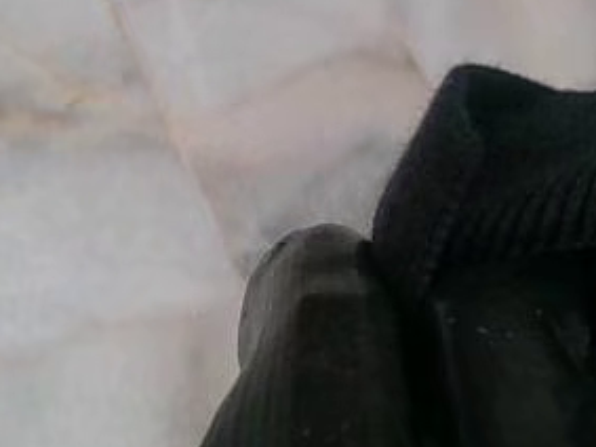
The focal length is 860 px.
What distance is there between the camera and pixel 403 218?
0.267 feet

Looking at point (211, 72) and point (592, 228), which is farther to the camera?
point (211, 72)

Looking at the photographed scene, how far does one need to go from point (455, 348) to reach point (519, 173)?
17 millimetres

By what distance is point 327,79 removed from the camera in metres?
0.804

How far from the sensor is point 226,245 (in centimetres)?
74.5

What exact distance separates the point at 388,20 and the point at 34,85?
0.338 metres

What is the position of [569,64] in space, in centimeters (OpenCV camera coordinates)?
(27.1, -15.8, 83.7)

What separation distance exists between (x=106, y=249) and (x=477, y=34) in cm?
41.1

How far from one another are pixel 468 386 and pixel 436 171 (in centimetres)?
2.3

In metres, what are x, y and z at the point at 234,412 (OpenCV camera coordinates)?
(-0.005, 0.015, 0.067)

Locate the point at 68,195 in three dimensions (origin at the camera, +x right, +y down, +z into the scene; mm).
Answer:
(-197, -25, 746)

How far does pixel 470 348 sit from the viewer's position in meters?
0.065

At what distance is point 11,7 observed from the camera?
31.52 inches

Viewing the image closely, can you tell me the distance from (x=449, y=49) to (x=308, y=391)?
800mm

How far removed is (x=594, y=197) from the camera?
71mm

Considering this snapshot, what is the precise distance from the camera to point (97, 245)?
0.735 metres

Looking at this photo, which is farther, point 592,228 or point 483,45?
point 483,45

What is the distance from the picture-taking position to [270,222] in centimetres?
75.5

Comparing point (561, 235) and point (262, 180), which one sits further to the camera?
point (262, 180)

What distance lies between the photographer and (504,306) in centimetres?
6.8
